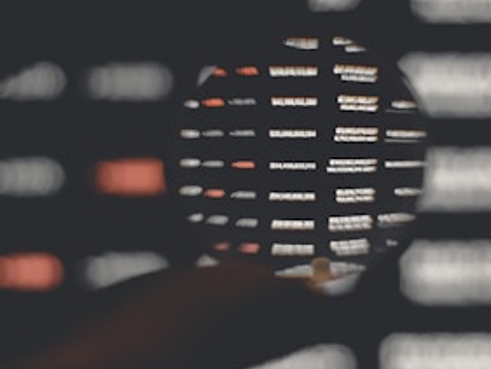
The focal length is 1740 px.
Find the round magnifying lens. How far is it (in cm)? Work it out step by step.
Pixel: (301, 160)
Opposite edges: (175, 153), (423, 167)
Size in the image = √((423 - 175)² + (167 - 153)²) = 248 px
True size ≈ 4.9 cm
Depth = focal length × true size / size in the image = 1740 × 4.9 / 248 = 34.4 cm
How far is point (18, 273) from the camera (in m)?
0.41
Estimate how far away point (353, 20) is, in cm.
41.6
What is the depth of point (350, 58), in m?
0.34
